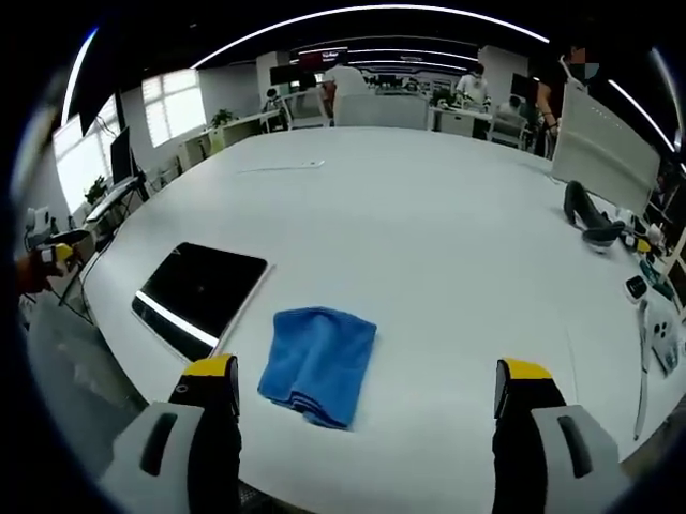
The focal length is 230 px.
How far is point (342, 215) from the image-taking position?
0.343 meters

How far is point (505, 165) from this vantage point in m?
0.555

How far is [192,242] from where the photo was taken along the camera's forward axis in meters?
0.317

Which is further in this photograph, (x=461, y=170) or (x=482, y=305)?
(x=461, y=170)

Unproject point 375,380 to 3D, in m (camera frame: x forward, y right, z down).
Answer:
(0.166, 0.017, 0.099)

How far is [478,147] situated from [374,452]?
0.939 metres

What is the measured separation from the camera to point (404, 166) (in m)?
0.501

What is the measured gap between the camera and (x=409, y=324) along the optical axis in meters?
0.203

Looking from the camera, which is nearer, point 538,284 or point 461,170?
point 538,284

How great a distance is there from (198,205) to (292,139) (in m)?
0.524

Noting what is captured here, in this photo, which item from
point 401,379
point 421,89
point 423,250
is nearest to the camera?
point 401,379

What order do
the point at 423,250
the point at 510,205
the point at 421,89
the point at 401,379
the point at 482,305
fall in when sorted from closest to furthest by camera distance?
the point at 401,379 < the point at 482,305 < the point at 423,250 < the point at 510,205 < the point at 421,89

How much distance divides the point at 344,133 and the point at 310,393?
910mm

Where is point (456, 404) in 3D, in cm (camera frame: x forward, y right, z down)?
(14.3, 8.3, 11.7)

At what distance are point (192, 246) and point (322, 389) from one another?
31.5 cm

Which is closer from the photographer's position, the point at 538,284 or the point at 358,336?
the point at 358,336

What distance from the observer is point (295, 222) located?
33.7cm

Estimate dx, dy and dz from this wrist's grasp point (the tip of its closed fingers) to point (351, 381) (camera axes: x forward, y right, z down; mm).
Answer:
(32, -14, 40)

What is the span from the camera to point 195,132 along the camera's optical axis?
3261 mm

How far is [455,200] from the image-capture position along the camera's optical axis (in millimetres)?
374

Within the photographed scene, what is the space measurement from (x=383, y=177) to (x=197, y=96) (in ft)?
17.166

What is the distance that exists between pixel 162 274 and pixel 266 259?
0.189 m

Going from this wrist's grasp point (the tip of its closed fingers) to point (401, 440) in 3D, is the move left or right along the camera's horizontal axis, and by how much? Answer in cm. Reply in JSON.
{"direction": "right", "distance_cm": 2.4}

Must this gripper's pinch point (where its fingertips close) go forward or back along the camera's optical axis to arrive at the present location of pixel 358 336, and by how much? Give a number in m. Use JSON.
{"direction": "forward", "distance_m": 0.056}

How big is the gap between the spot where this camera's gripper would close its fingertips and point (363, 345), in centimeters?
5.6

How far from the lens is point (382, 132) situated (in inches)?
32.05

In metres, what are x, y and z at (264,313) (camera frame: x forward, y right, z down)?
(0.216, -0.094, 0.055)
